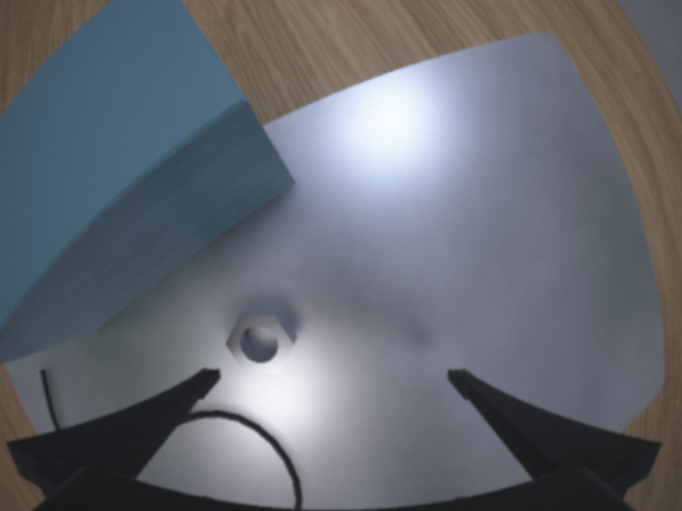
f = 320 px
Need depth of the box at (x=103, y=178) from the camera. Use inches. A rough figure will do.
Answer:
I'd say 2 inches.
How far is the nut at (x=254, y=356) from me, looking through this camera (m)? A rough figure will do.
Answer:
Its depth is about 0.13 meters.
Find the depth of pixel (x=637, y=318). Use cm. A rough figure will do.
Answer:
The camera is 15 centimeters from pixel (x=637, y=318).
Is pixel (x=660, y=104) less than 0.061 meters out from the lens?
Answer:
No.
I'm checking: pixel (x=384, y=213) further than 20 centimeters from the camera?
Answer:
No.
